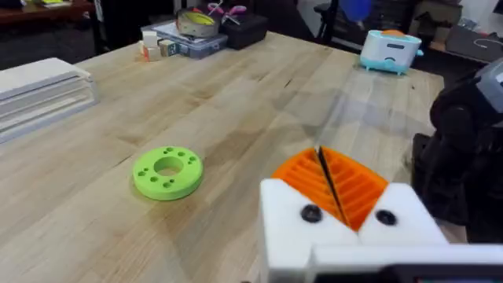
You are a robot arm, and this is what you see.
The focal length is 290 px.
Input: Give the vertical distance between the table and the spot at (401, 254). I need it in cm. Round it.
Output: It's 22 cm up.
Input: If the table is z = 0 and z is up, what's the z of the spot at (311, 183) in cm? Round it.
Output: Its height is 20 cm.
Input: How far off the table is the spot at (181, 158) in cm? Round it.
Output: It's 2 cm up.
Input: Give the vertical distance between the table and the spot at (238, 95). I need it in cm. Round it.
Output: Its height is 0 cm.
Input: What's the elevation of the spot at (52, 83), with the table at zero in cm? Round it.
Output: Its height is 4 cm.
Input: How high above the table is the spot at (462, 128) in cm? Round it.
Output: It's 11 cm up.
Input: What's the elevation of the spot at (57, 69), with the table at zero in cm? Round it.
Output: Its height is 5 cm.
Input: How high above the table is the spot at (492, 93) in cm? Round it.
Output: Its height is 16 cm.
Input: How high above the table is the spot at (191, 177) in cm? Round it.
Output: Its height is 2 cm.
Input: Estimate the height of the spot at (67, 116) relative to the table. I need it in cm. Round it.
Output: It's 0 cm up.
